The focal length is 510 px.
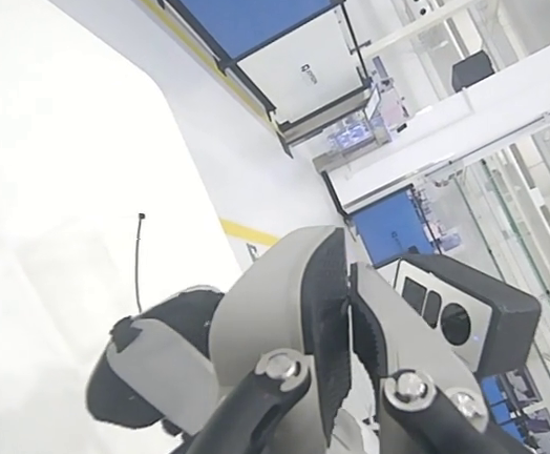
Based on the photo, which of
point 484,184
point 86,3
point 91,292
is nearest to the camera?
point 91,292

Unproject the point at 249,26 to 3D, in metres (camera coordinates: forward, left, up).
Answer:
(3.149, 0.143, 1.250)

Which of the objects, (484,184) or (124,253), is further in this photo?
(484,184)

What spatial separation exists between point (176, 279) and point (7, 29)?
0.847 ft

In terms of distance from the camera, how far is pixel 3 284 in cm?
32.3

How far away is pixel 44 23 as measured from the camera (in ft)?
1.67

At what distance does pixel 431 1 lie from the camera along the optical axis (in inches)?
203.01

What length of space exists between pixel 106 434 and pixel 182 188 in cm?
34.7

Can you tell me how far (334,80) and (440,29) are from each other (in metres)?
2.06

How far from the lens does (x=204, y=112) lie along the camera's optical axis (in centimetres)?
273.0

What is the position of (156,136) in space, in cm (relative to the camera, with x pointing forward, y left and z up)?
(62.4, 14.2, 11.0)

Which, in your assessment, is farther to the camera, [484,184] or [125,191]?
[484,184]

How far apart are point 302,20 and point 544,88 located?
5.724ft

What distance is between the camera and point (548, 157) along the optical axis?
4.68 meters

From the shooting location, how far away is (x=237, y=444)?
3.27 inches

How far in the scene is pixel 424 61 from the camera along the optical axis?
5232 millimetres

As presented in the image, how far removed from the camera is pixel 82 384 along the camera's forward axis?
335 mm

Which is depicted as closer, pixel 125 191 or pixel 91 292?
pixel 91 292

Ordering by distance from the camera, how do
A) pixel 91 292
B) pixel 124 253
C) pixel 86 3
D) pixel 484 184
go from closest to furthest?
pixel 91 292, pixel 124 253, pixel 86 3, pixel 484 184

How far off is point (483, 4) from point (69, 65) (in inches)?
220.02

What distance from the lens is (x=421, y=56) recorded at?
5.24 meters

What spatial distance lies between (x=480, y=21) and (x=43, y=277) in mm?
5720

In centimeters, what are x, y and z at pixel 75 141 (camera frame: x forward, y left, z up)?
(46.5, 17.6, 7.5)
